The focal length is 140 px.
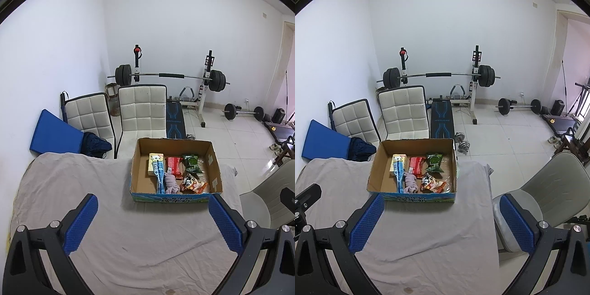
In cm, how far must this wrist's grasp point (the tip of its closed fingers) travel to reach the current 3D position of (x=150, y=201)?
42.1

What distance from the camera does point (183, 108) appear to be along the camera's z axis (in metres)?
2.295

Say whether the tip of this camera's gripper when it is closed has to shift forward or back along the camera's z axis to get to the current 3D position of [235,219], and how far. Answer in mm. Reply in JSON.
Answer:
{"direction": "back", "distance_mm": 59}

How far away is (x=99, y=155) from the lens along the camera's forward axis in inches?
42.22

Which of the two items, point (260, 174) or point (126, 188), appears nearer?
point (126, 188)

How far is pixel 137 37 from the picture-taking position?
1.542 meters

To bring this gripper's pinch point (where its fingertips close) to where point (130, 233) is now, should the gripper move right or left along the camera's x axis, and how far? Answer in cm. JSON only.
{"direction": "left", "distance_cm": 6.9}

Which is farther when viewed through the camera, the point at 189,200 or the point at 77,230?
the point at 189,200

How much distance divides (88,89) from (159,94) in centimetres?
90.8

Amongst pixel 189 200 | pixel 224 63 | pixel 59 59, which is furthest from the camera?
pixel 224 63

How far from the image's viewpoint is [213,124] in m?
1.993

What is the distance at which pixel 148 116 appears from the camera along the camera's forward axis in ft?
3.976

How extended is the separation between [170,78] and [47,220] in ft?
7.280

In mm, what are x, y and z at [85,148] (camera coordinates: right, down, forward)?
(-515, 10, 1059)

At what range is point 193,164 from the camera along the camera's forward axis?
58.7 cm

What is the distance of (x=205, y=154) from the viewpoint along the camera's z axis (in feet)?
2.091

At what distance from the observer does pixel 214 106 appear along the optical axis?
226.2cm

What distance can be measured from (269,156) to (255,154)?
29.5cm

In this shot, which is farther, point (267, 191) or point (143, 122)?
point (143, 122)

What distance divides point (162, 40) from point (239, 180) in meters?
2.107

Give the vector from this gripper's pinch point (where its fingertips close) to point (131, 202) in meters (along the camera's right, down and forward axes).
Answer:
(-0.072, 0.181, 0.393)

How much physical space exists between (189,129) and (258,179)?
3.907ft

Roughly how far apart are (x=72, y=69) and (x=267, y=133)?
120.20 inches

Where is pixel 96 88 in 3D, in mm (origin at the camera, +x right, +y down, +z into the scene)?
(-682, -787, 1646)

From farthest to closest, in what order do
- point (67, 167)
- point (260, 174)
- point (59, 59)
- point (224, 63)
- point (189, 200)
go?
1. point (224, 63)
2. point (260, 174)
3. point (59, 59)
4. point (67, 167)
5. point (189, 200)

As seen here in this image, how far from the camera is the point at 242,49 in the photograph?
1373 mm

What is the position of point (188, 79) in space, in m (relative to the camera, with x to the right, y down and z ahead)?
(0.634, -1.075, 1.926)
